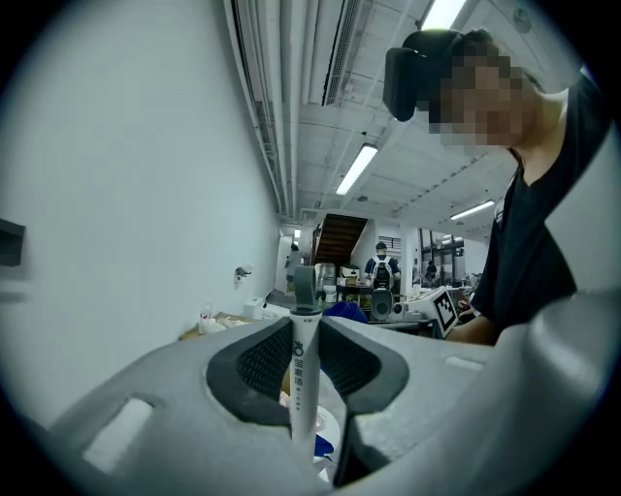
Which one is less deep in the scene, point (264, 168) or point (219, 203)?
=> point (219, 203)
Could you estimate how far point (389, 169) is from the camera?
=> roughly 7.3 ft
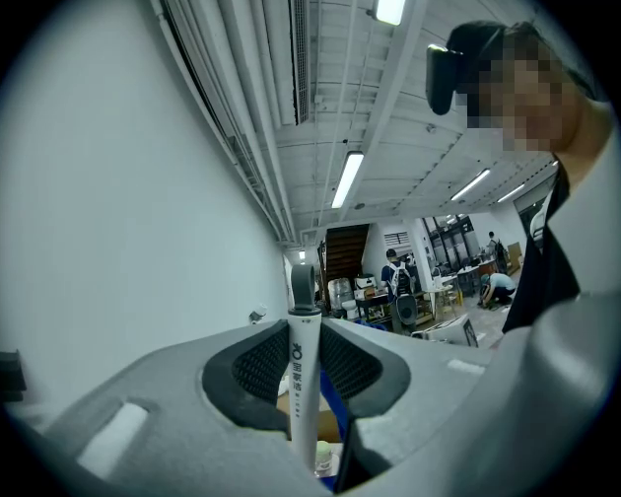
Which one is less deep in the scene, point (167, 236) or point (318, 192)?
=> point (167, 236)
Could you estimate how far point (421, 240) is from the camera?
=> roughly 11.8 ft
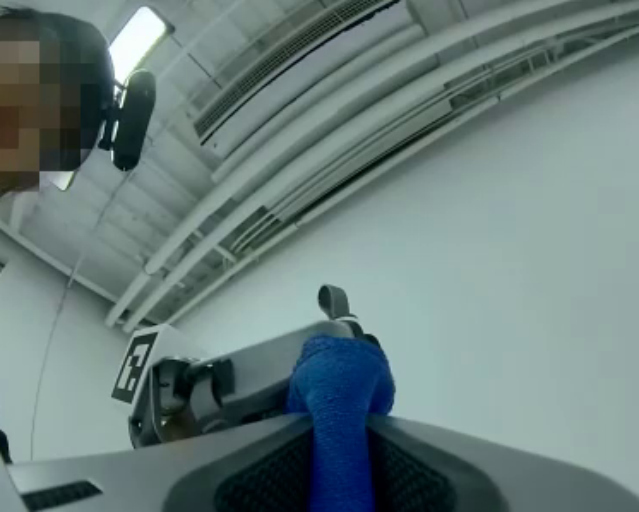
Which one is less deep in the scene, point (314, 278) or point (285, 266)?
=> point (314, 278)
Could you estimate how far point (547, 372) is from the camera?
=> roughly 1.6 ft
